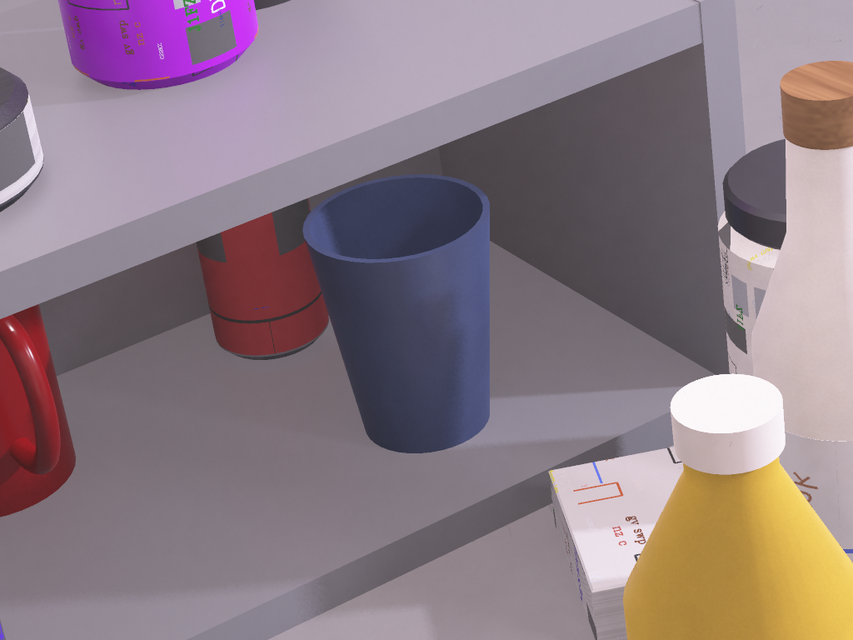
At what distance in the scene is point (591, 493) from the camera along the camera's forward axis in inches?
36.41

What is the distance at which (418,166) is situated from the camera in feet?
3.784

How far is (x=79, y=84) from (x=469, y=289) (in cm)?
17.5

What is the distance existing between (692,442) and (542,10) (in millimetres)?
343

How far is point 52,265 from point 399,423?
0.218 meters

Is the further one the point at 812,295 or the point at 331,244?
the point at 331,244

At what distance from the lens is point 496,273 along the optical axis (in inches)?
43.91

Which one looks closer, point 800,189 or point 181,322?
point 800,189

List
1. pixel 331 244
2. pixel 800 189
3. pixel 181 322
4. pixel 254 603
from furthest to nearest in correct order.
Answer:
1. pixel 181 322
2. pixel 331 244
3. pixel 254 603
4. pixel 800 189

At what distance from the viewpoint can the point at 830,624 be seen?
64.1cm

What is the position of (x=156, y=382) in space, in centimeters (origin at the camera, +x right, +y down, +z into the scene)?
(-12.2, 2.8, 106.8)

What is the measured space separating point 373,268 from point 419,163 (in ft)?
0.749

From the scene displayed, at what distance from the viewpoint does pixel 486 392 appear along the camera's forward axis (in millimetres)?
992

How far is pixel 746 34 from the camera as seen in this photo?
1362mm

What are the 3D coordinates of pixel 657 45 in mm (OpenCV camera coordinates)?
(90, -106, 915)

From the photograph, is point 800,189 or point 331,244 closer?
point 800,189

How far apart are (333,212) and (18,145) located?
0.186 meters

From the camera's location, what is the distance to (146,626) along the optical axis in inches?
35.66

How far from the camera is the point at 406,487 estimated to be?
0.966 metres

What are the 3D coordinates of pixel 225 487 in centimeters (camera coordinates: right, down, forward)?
(-8.4, 7.0, 98.4)

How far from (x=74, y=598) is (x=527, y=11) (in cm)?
29.2

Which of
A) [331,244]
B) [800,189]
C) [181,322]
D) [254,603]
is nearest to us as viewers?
[800,189]

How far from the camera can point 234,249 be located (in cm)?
104.1
